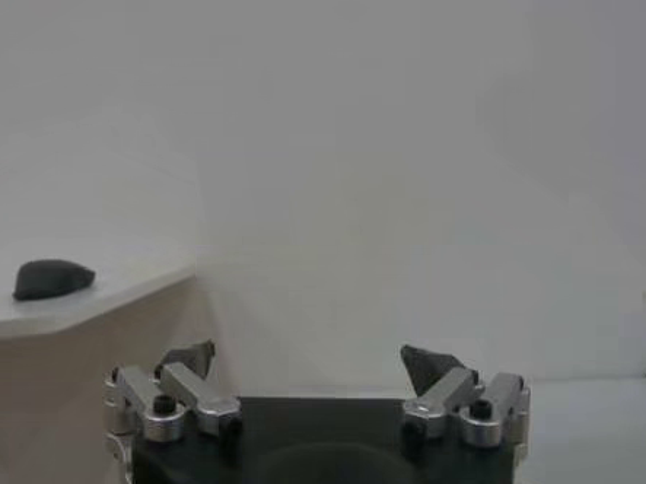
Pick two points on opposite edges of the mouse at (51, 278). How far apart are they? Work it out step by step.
Actual size ~ 8.6 cm
Opposite edges: (15, 283), (95, 274)
Size in the image = sqrt((95 - 15)**2 + (283 - 274)**2) = 81 px
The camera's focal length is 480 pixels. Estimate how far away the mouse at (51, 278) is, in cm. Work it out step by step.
Distance = focal length * actual size / size in the image = 480 * 8.6 / 81 = 51.0 cm
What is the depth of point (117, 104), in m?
0.716
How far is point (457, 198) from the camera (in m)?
0.661
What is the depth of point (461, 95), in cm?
64.5
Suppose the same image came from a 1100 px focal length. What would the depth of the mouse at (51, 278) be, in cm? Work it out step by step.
Distance = focal length * actual size / size in the image = 1100 * 8.6 / 81 = 116.8 cm
